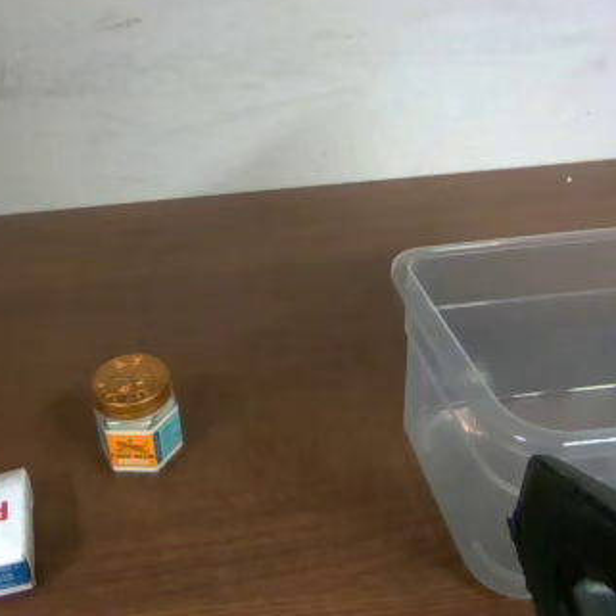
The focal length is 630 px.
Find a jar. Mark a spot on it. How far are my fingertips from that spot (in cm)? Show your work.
Where the fingertips would meet: at (215, 492), depth ≈ 9.5 cm
Jar: at (131, 382), depth ≈ 29.9 cm
Forward = object depth - fingertip depth = 29.9 - 9.5 = 20.4 cm
Right of the fingertips ≈ -4.2 cm
Down from the fingertips ≈ 1.9 cm
Total distance = √(forward² + right² + down²) = √(20.4² + (-4.2)² + 1.9²) = 20.9 cm
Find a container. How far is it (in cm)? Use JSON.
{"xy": [613, 346], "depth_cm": 32.4}
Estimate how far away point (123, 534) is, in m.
0.29
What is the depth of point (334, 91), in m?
0.59
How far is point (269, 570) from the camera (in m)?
0.27
